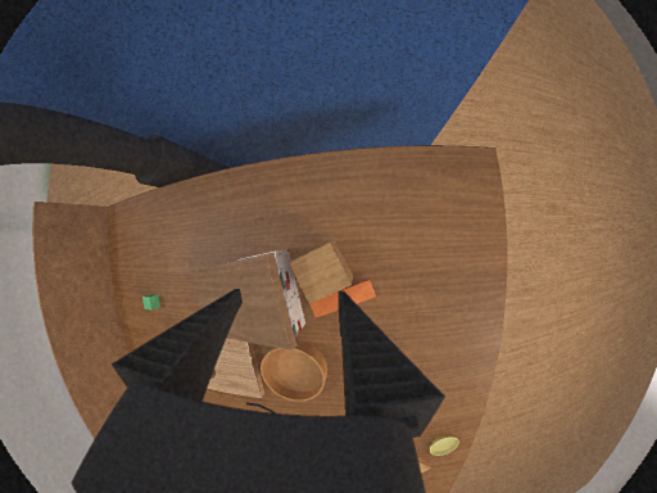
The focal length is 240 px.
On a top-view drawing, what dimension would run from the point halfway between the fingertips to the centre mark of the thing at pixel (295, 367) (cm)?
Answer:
14.1 cm
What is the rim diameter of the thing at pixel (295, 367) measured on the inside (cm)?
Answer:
8.3 cm
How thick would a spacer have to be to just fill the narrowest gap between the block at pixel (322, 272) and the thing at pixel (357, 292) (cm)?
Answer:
0.5 cm
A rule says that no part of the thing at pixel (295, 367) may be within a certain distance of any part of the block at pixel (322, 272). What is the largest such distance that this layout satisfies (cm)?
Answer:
7.1 cm
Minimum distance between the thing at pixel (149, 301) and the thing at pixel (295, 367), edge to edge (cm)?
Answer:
21.8 cm
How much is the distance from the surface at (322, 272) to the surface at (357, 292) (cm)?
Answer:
6.0 cm
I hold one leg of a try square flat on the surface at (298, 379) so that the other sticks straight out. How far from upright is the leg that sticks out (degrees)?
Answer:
0°
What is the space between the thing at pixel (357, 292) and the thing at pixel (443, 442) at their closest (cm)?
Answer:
28.4 cm
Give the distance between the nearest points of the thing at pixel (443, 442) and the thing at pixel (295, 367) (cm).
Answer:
22.5 cm
